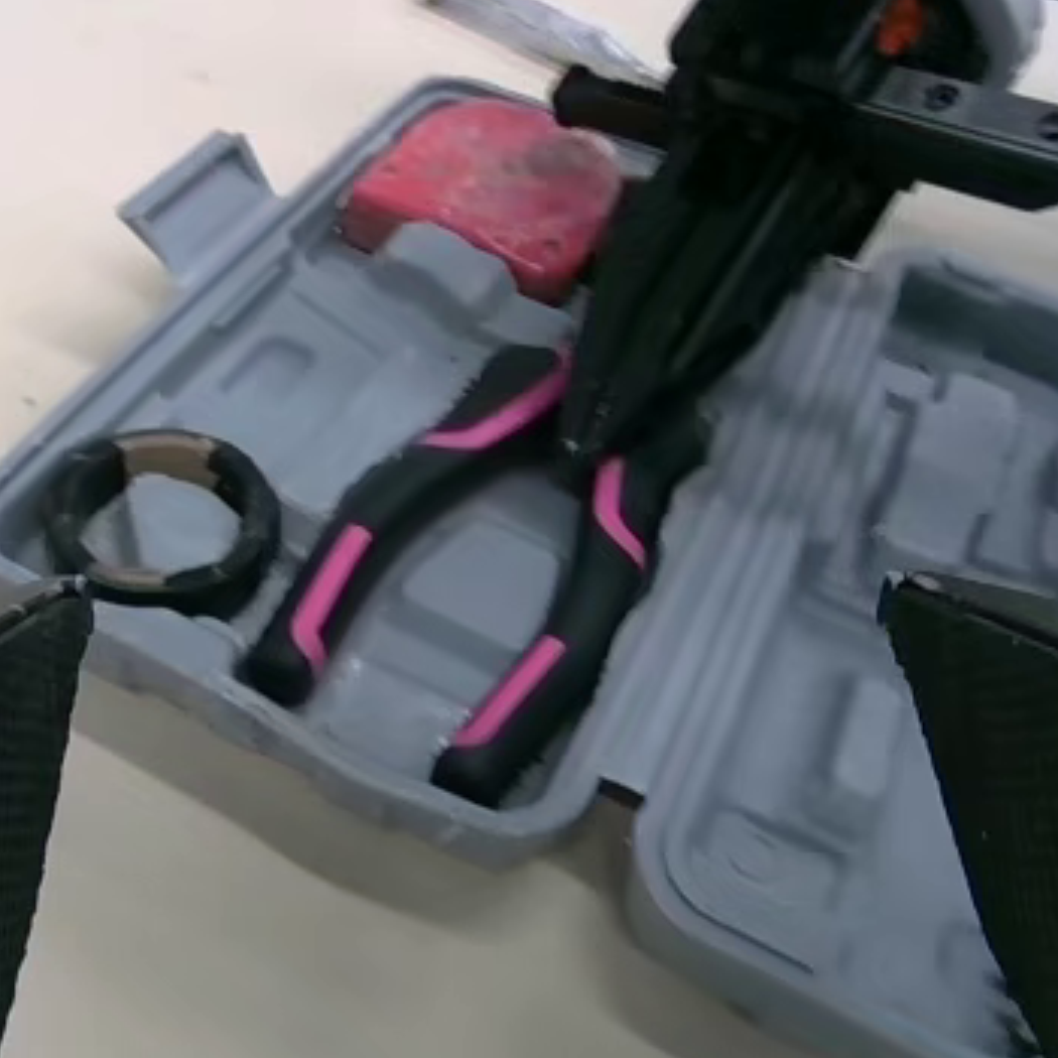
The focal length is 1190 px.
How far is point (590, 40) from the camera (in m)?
0.38
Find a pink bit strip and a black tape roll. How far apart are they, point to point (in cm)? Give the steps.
Pink bit strip: at (545, 651), depth ≈ 20.1 cm
Black tape roll: at (216, 587), depth ≈ 20.8 cm
Gap in the image plane ≈ 5.8 cm
Depth gap = 20.8 - 20.1 = 0.7 cm
Straight-line distance = sqrt(gap in the image plane^2 + depth gap^2) = sqrt(5.8^2 + 0.7^2) = 5.8 cm
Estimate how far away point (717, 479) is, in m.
0.24
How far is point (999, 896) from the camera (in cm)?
8.4
